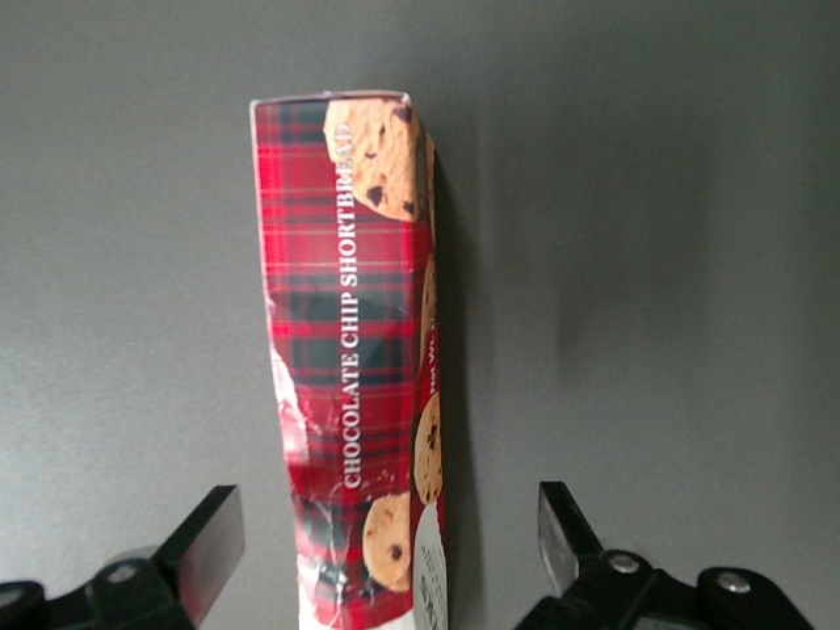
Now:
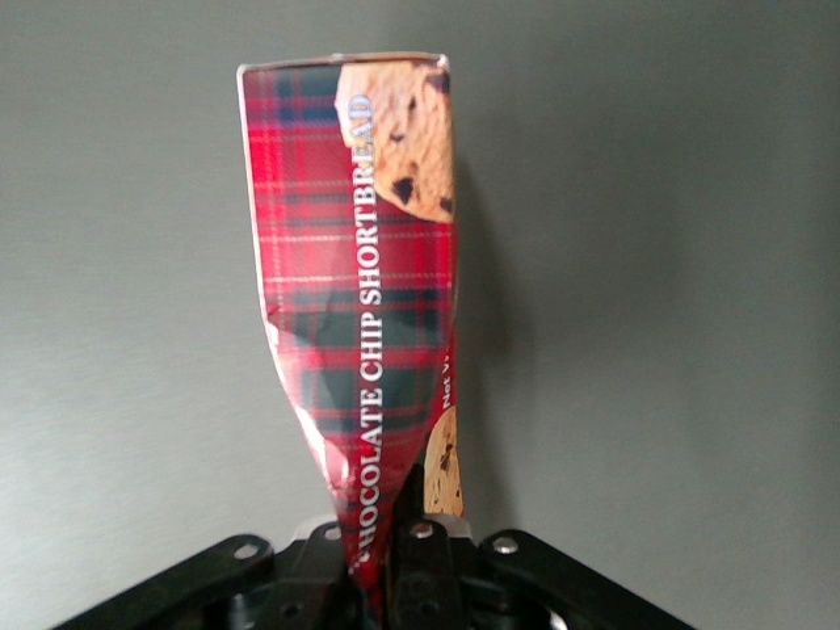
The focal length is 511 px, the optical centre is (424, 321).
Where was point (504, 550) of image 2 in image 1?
on the gripper
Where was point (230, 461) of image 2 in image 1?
[204, 452]
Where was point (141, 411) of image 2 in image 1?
[121, 406]
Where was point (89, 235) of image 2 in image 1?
[75, 243]
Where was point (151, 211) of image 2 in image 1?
[133, 222]
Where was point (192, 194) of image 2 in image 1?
[170, 207]
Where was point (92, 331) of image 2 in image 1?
[77, 331]
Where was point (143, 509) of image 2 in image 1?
[123, 498]
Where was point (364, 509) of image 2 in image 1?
moved
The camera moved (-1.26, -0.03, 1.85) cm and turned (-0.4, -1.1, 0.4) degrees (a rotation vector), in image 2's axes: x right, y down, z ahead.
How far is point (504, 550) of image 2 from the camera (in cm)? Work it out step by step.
In image 1: it moves with the camera, so can't triangulate
Depth ≈ 10.6 cm
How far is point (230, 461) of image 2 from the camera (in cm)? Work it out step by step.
In image 1: (204, 452)
Lens distortion: small
With the camera's turn undone = (204, 452) rotated by (0.4, 1.1, -0.4) degrees = (217, 449)
Disparity in x = 217 - 230 = -13 px
Pixels from centre = 217 - 424 = -207 px
Depth = (focal length · move right - pixels from centre · move ahead) / disparity = (511 · (-1.26) - (-207) · 1.85) / (-13) = (-643.86 - (-382.95)) / (-13) = -260.91 / (-13) = 20.1 cm
